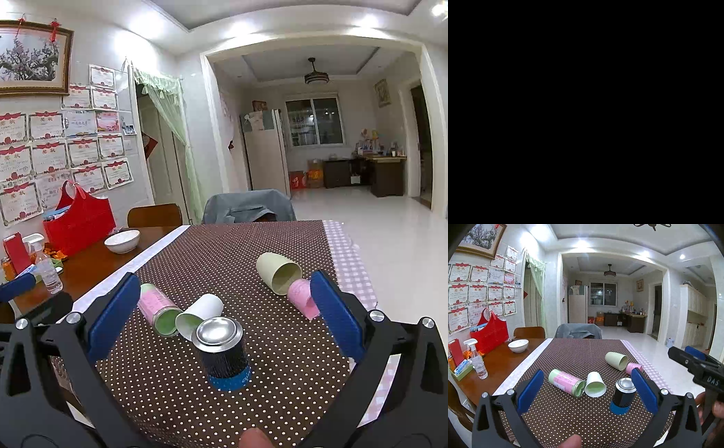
1. I want to know how far the spot at pixel (663, 333) is from the camera. Use a full sentence.
The spot at pixel (663, 333) is at a depth of 2.74m.
2. How far away does the brown polka-dot cloth near (568, 422) sit from the point where this was shot? Use a full sentence.
Looking through the camera, the brown polka-dot cloth near (568, 422) is about 0.24m away.
3. Tell me by how much the spot at pixel (622, 265) is farther from the camera than the cylindrical pink-and-green tin near (567, 382). Use a full sentence.
Compared with the cylindrical pink-and-green tin near (567, 382), the spot at pixel (622, 265) is farther from the lens by 2.88m.
4. How far back from the spot at pixel (548, 276) is the spot at pixel (636, 333) along the optical axis? Use a full sentence.
The camera's distance to the spot at pixel (636, 333) is greater than its distance to the spot at pixel (548, 276) by 1.81m.
5. Which sits closer to the camera, the spot at pixel (676, 317) or the spot at pixel (569, 283), in this frame? Use a full sentence.
Checking the spot at pixel (676, 317) against the spot at pixel (569, 283), the one with less depth is the spot at pixel (676, 317).
